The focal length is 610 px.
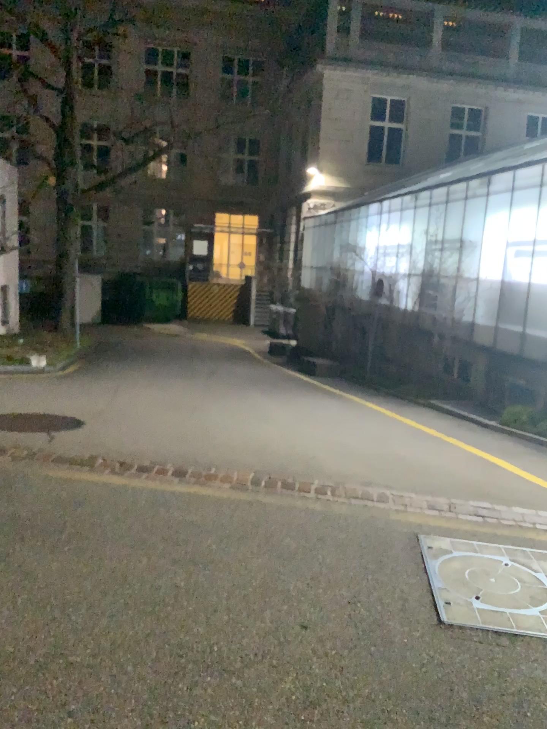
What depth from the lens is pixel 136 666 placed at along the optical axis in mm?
2566

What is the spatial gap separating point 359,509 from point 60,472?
230 centimetres

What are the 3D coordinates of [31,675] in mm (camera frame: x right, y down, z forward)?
(-974, 1287, 2469)

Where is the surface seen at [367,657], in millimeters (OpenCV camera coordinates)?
(431, 1367, 2771)

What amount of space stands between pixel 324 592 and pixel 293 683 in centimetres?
77

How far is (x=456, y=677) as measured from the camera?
8.81ft

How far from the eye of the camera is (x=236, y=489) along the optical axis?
4.73 metres

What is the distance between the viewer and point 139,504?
428cm

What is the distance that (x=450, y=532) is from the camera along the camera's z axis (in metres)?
4.26

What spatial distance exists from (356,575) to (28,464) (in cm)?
277

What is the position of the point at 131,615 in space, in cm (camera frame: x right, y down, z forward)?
(-68, 124, 292)

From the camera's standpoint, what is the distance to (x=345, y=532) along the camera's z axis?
412 cm

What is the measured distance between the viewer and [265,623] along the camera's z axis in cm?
297

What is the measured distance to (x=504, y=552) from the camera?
3.97 metres

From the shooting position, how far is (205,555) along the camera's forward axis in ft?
11.8
